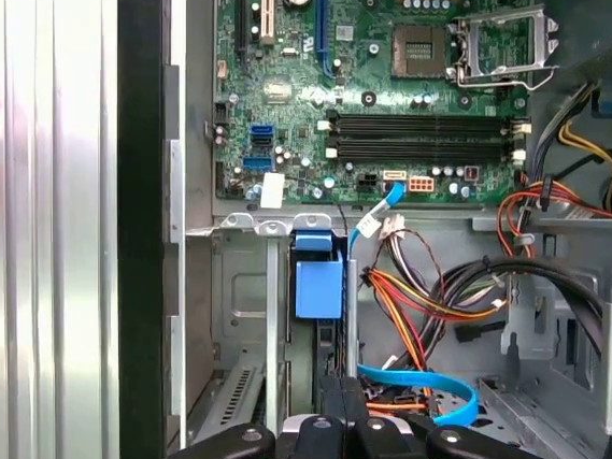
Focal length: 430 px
How much is the distance from pixel (193, 44) to pixel (178, 391)? Give it in meters. A rough figure will do.
Answer: 0.21
depth of pixel (178, 391)
Give it in meters. A rough figure will do.
Answer: 0.19
Pixel (265, 215) is how far from the camera? Give it in meters. A rough figure will do.
Answer: 0.34
What distance separates pixel (293, 458) from the camera? Give it in meters. A rough figure will do.
Answer: 0.09
In this picture, how far from the camera is pixel (193, 44)? Give it in meters. A rough figure will do.
Answer: 0.28
